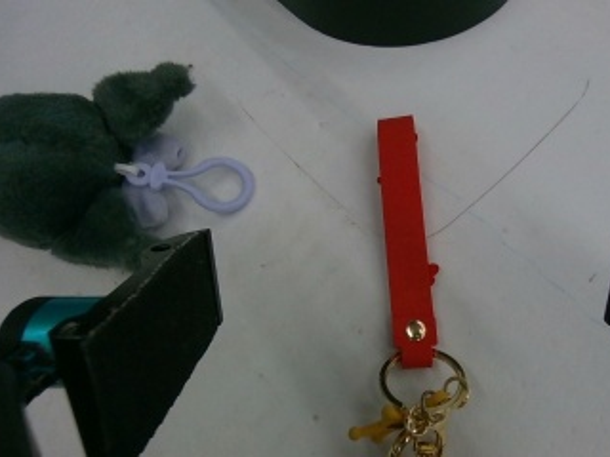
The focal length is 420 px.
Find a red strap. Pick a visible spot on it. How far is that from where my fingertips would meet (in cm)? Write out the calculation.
Where the fingertips would meet: pixel (400, 252), depth ~ 11.2 cm
Red strap: pixel (410, 271), depth ~ 15.9 cm
Ahead = object depth - fingertip depth = 15.9 - 11.2 = 4.7 cm
Right of the fingertips ~ 0.8 cm
Down from the fingertips ~ 1.0 cm
Distance = sqrt(ahead**2 + right**2 + down**2) = sqrt(4.7**2 + 0.8**2 + 1.0**2) = 4.9 cm
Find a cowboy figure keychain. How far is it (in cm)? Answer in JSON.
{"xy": [414, 419], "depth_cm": 13.3}
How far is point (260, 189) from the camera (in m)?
0.19
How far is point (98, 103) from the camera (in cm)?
17.1
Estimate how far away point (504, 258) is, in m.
0.17
